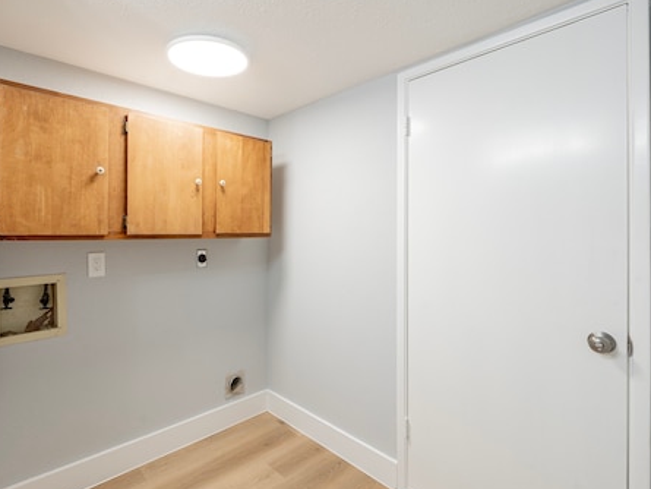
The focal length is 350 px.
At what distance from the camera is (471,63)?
66.6 inches

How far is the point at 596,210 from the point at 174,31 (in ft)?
5.81

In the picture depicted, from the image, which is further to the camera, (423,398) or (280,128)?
(280,128)

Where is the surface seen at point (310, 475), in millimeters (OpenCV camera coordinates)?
(-104, 1298, 1987)

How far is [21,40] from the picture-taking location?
54.1 inches

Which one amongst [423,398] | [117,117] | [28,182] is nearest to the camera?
[28,182]

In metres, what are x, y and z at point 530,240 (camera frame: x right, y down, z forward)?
(0.79, -0.01, 1.55)

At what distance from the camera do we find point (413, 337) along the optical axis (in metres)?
1.89

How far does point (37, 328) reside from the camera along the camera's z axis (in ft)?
5.07

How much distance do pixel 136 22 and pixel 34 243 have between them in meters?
1.12

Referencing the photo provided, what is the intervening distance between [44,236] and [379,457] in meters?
2.02

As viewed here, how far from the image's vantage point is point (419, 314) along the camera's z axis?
187 centimetres

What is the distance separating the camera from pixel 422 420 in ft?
6.11

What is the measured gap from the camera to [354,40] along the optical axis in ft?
5.26

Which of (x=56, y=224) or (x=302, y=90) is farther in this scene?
(x=302, y=90)

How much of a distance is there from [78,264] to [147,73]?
1.08 metres

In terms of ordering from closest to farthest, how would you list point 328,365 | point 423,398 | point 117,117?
1. point 117,117
2. point 423,398
3. point 328,365

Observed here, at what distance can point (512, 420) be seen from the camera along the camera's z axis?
1.60 meters

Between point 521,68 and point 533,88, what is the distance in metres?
0.10

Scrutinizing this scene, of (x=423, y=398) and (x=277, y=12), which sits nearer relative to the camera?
(x=277, y=12)

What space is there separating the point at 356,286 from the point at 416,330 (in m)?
0.42

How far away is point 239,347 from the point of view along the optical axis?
2.47 m

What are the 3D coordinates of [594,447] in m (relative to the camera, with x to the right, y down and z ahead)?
(0.94, 0.73, 1.43)
